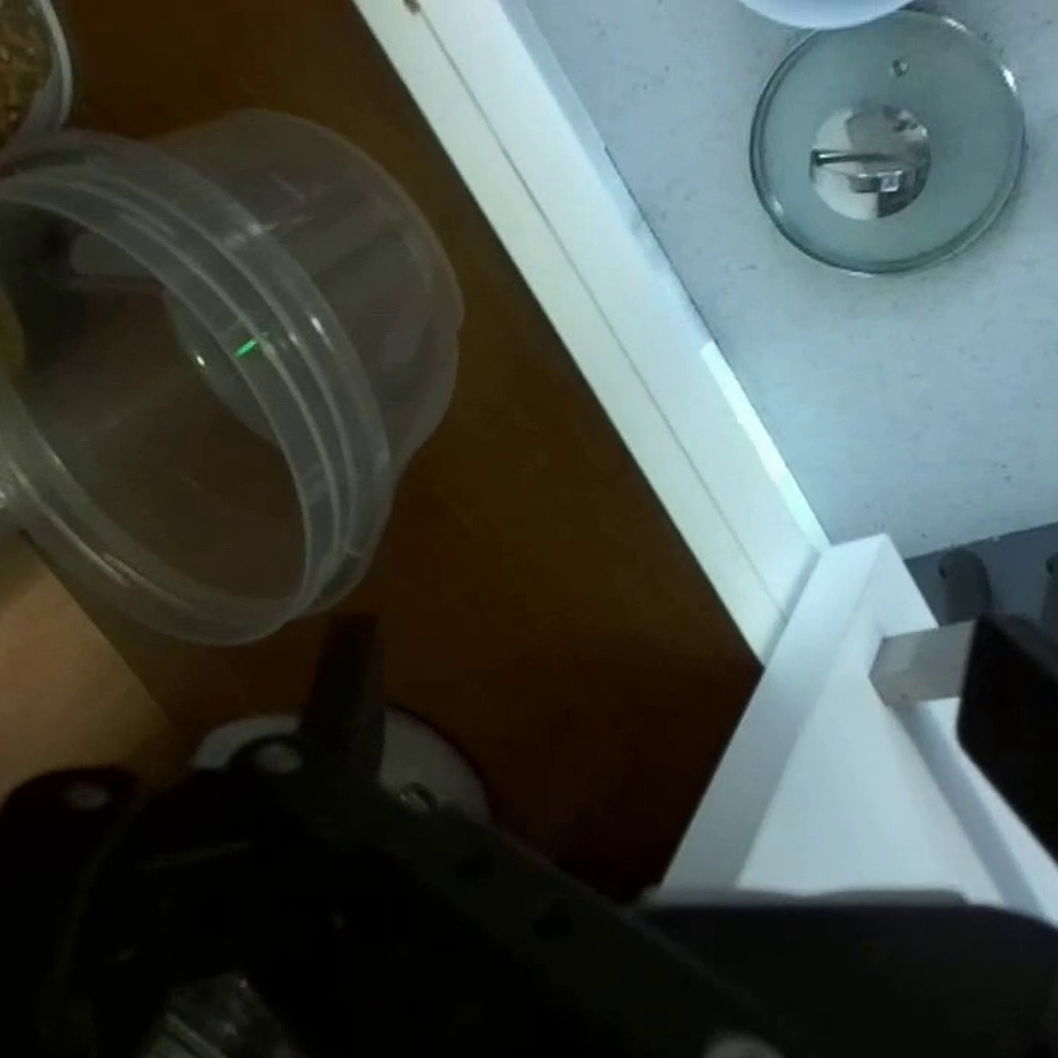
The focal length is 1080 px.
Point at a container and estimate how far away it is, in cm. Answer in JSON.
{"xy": [197, 303], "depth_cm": 19.2}
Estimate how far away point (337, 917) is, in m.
0.098
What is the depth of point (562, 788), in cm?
34.6
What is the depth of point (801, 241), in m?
0.759
